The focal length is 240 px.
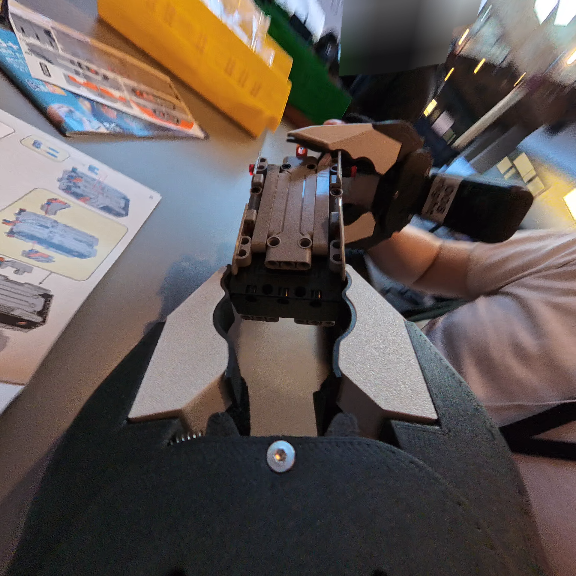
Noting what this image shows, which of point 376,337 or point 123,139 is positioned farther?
point 123,139

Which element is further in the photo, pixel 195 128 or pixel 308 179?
pixel 195 128

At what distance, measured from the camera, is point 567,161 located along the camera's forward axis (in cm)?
445.2

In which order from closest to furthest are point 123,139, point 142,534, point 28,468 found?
point 142,534 → point 28,468 → point 123,139

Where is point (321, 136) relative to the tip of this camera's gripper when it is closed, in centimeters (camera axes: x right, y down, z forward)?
(2.2, -8.2, 0.1)

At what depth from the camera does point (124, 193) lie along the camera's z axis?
214mm

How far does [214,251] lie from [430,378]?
0.720ft

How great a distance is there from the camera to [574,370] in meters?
0.234

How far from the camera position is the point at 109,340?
15.2 cm

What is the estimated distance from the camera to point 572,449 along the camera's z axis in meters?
0.211

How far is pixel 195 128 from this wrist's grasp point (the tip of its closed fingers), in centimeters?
30.9

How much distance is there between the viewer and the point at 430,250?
40.7 centimetres

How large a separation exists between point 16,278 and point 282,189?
0.515 feet

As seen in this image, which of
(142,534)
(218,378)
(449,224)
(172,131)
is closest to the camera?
(142,534)

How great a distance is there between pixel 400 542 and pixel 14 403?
16.8cm

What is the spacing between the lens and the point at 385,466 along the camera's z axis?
0.159 ft

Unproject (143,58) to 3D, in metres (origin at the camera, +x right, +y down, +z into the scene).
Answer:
(-0.214, -0.341, 0.359)

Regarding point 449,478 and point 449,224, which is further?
point 449,224

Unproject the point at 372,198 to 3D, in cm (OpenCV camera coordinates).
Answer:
(8.1, -8.5, 23.0)

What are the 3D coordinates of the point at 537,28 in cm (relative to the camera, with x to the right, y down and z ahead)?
(430.1, -447.7, 416.7)

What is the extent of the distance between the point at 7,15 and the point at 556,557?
0.698 metres

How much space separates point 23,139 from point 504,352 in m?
0.494

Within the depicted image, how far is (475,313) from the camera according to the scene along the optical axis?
32.3 cm

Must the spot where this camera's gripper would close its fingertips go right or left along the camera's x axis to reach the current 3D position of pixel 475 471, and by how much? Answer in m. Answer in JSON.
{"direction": "right", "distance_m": 0.040}

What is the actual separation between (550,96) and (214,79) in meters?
7.505

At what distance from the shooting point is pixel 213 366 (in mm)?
74

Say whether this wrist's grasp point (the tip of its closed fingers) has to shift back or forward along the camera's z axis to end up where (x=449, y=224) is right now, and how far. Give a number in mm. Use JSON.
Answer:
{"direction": "forward", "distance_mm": 63}
